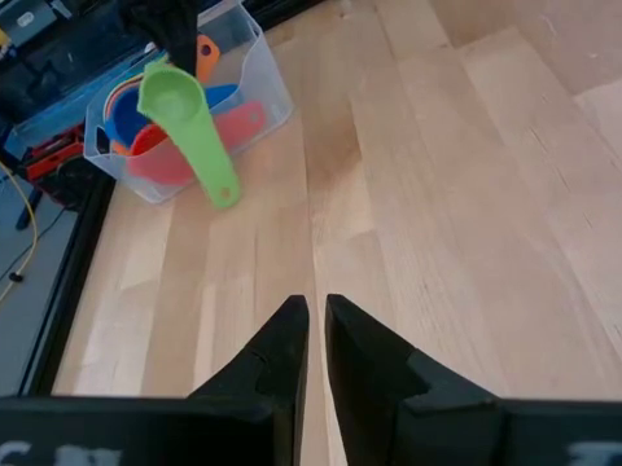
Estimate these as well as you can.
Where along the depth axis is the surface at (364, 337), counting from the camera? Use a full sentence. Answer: From where the picture was taken, the surface at (364, 337) is about 0.081 metres away.
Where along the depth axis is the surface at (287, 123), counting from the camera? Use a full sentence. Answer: From where the picture was taken, the surface at (287, 123) is about 0.401 metres away.
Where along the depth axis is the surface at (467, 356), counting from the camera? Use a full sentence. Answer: From where the picture was taken, the surface at (467, 356) is about 0.225 metres away.
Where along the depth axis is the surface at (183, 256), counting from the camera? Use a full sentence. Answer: From where the picture was taken, the surface at (183, 256) is about 0.355 metres away.
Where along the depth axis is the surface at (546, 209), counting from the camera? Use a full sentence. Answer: From where the picture was taken, the surface at (546, 209) is about 0.251 metres away.
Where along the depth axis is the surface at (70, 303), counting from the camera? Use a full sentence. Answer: From where the picture was taken, the surface at (70, 303) is about 0.374 metres away.
